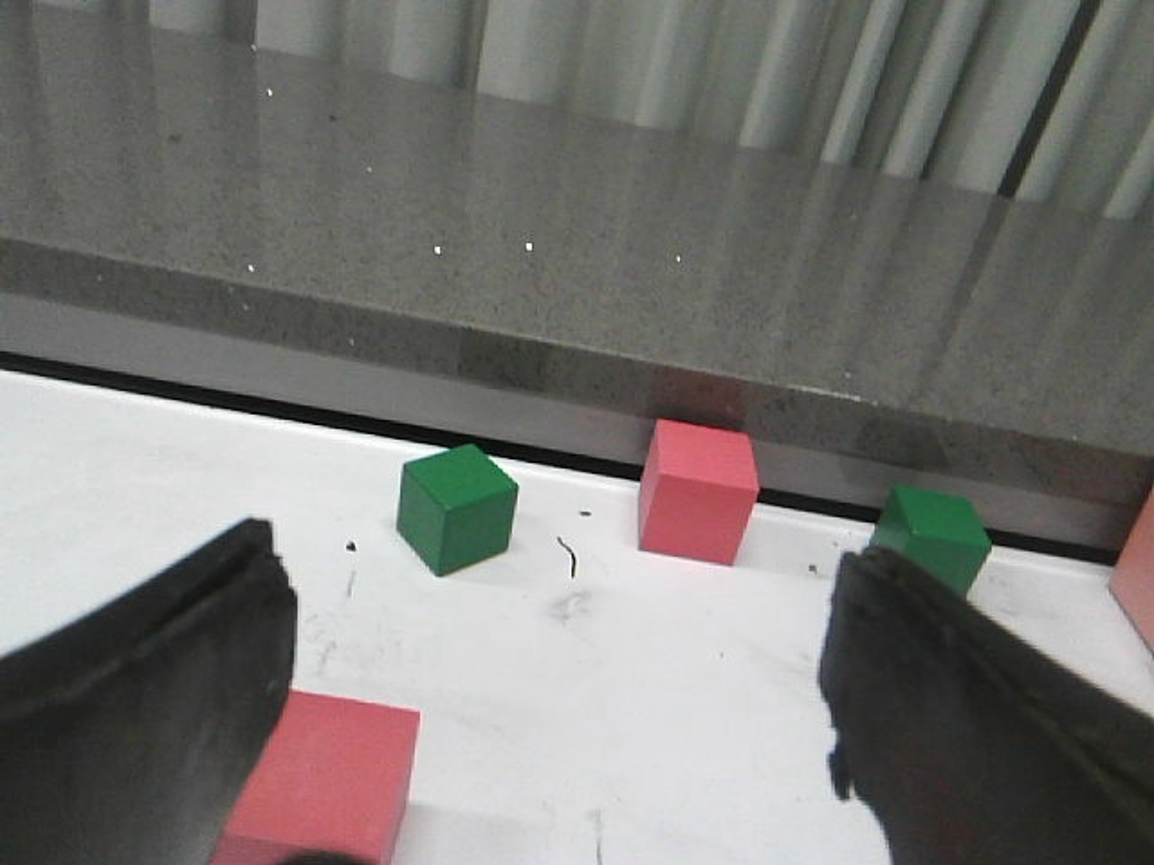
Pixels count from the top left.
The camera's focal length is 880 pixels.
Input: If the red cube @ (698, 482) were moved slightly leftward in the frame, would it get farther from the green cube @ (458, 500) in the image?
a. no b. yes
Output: a
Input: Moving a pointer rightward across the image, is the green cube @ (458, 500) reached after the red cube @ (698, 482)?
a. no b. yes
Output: a
